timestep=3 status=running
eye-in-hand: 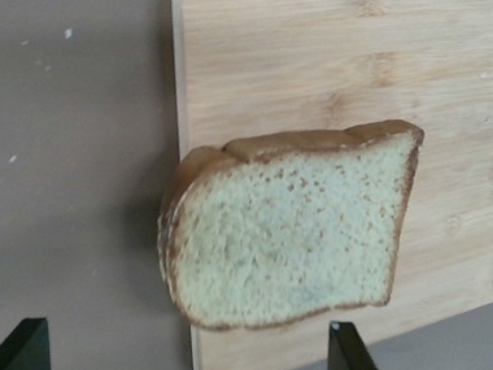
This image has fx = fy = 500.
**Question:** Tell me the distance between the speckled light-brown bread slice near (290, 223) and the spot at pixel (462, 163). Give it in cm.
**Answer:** 13 cm

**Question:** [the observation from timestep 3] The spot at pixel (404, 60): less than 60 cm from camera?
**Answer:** Yes

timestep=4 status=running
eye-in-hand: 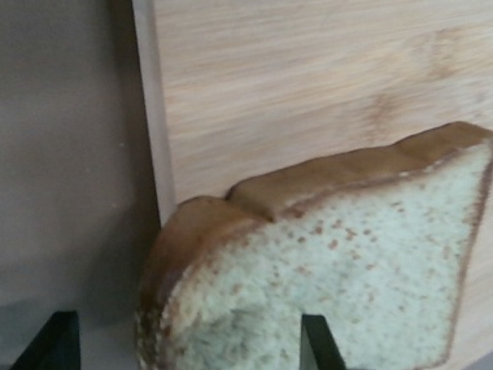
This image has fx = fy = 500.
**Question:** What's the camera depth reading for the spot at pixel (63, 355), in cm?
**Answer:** 14 cm

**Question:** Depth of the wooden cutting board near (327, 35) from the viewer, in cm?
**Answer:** 16 cm

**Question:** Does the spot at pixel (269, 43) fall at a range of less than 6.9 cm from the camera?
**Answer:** No

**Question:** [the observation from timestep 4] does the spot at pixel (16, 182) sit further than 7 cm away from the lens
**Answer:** Yes

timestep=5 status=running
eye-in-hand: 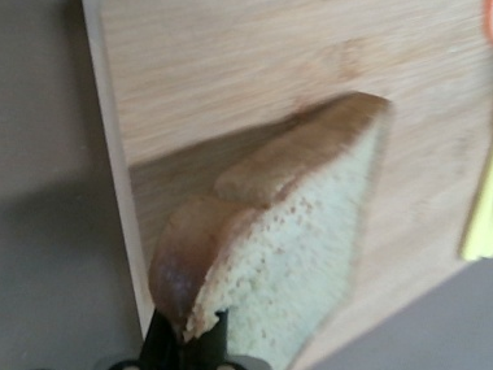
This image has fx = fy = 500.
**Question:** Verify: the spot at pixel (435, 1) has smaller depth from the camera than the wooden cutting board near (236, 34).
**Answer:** No

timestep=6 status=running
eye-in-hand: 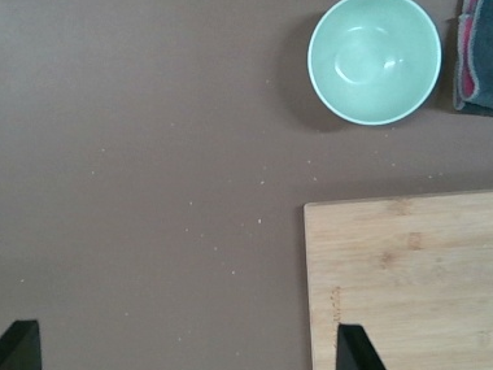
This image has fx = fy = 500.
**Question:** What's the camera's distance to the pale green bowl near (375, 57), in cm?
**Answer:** 49 cm

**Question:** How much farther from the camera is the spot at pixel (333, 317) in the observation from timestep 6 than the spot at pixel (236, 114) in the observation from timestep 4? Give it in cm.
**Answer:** 39 cm

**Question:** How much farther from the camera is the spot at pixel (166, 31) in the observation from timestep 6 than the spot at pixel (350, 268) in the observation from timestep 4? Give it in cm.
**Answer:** 32 cm

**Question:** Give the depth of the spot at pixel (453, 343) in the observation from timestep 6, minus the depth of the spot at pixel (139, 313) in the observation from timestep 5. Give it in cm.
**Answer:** 32 cm

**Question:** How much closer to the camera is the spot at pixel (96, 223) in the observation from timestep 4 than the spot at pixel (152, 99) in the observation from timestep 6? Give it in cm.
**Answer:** 35 cm

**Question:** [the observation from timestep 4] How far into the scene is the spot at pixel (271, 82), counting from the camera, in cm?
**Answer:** 15 cm

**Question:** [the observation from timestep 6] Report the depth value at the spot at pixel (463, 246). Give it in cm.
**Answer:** 53 cm

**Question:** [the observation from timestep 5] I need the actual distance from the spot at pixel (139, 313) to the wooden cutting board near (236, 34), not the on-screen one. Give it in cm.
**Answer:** 13 cm

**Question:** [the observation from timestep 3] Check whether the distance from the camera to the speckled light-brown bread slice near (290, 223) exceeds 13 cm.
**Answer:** Yes

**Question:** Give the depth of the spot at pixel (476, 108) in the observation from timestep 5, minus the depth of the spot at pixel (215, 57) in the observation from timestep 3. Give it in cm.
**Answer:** 7 cm

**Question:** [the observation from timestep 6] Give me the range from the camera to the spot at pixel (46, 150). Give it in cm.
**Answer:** 52 cm

